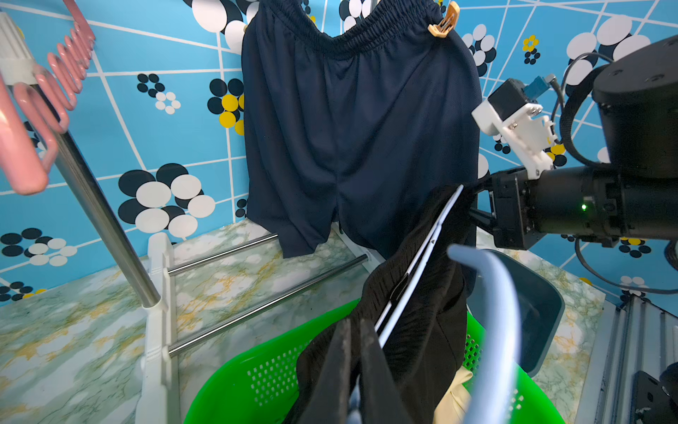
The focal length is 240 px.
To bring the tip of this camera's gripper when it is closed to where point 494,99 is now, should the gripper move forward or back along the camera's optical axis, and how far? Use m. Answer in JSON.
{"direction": "forward", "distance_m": 0.138}

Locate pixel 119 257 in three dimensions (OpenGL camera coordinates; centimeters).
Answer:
(-30.8, -7.2, -31.6)

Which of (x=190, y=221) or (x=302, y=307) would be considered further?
(x=190, y=221)

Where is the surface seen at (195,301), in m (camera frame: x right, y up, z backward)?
(-0.297, -0.183, -0.453)

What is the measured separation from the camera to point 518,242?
209 millimetres

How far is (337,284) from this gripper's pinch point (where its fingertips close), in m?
0.433

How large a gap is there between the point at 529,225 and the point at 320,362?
0.204 meters

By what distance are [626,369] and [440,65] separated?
57.7 cm

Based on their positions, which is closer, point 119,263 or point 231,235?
point 119,263

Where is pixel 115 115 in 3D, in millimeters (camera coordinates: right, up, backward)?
(-405, 135, -408)

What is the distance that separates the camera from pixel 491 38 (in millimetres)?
623

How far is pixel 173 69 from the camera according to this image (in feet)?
1.412

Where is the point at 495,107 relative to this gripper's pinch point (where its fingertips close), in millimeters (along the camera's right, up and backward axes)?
(143, 135, -139)

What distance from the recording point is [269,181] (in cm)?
54.1

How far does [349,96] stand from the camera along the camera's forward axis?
371mm

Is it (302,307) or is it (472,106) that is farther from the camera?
(302,307)

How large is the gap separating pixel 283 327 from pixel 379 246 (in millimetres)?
233

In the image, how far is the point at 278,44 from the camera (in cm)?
37.1

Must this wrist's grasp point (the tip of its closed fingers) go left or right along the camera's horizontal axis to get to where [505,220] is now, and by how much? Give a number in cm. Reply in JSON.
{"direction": "right", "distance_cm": 14.2}

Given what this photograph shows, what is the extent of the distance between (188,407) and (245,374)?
0.402 feet

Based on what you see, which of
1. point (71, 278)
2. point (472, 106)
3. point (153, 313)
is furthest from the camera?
point (71, 278)

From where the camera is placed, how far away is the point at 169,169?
492mm

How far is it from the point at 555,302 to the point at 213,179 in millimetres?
756

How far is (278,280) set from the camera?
507 millimetres

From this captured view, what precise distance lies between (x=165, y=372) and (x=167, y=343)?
42mm

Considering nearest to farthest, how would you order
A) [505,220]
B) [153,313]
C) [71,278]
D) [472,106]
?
[505,220] < [472,106] < [153,313] < [71,278]

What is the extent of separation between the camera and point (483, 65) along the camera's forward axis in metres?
0.654
